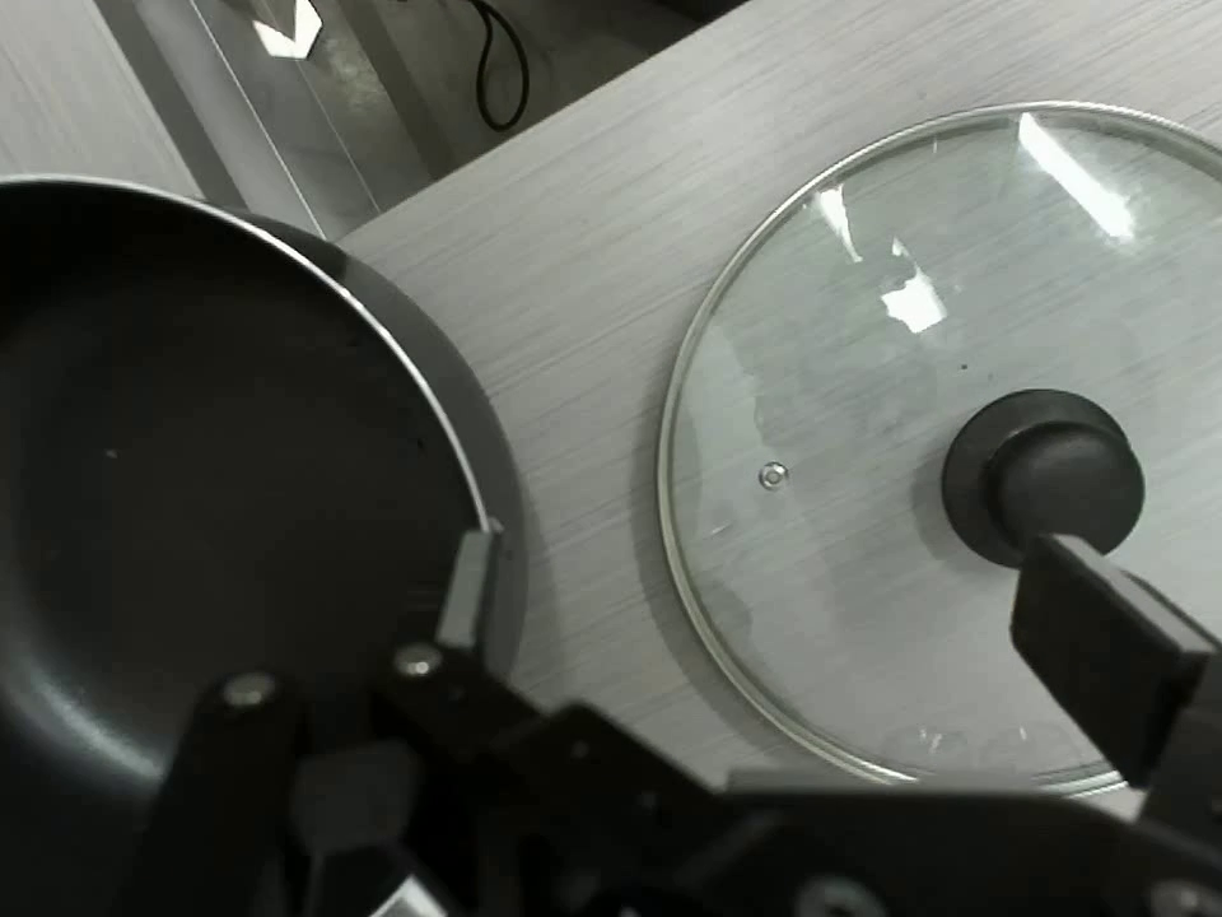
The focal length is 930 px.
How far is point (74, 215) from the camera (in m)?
0.283
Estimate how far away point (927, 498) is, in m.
0.345
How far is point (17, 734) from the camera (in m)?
0.362
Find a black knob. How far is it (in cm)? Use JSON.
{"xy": [1041, 469], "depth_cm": 27.7}
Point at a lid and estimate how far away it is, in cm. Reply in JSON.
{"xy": [1035, 335], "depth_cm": 33.2}
